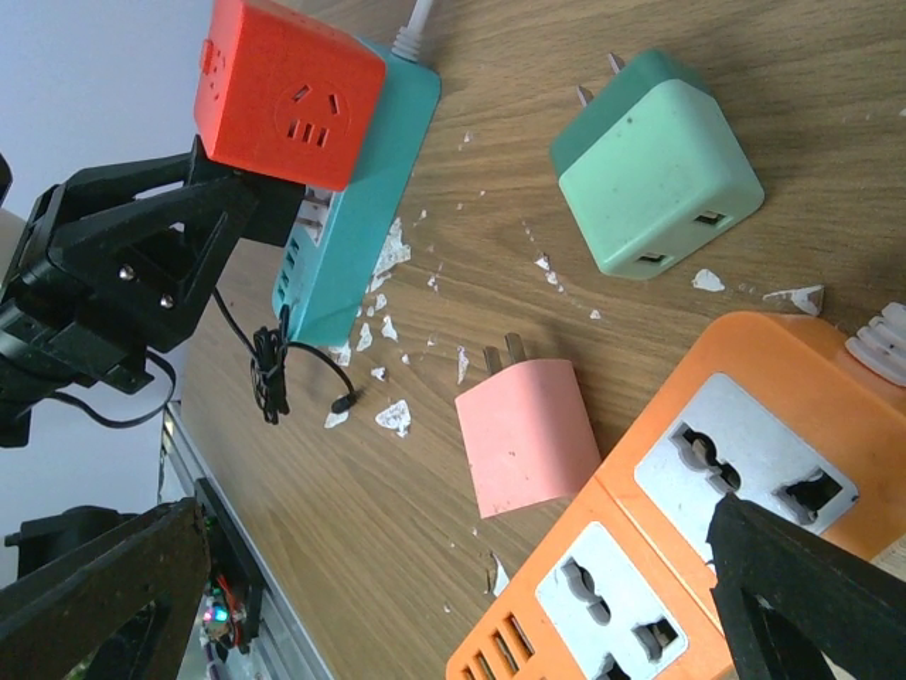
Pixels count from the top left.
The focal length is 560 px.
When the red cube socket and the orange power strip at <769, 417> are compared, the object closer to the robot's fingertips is the orange power strip.
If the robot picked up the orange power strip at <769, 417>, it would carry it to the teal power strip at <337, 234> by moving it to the left in the frame.
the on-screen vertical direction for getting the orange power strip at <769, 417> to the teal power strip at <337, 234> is up
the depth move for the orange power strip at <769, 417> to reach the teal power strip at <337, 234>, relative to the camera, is farther
